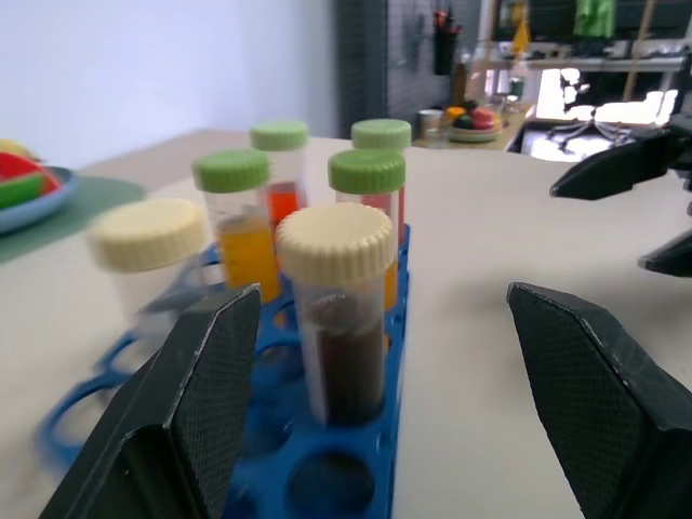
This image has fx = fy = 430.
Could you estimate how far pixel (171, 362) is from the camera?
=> approx. 6.6 cm
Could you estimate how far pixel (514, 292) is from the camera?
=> approx. 10.0 cm
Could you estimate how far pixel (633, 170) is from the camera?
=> approx. 24.2 cm
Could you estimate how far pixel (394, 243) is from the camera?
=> approx. 13.7 cm
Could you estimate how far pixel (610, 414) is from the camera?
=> approx. 6.5 cm
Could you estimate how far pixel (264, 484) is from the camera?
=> approx. 13.5 cm
